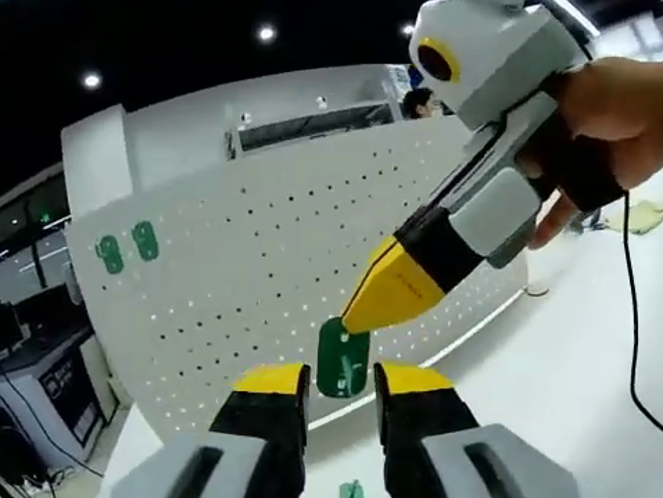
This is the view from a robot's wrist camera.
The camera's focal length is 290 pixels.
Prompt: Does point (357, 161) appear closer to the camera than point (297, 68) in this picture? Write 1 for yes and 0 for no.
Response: 1

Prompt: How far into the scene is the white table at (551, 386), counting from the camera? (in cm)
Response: 25.8

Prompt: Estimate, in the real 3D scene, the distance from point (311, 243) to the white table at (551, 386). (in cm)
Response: 36.0

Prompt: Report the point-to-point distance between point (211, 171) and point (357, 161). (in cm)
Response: 18.5

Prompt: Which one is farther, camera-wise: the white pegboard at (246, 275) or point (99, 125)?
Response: point (99, 125)

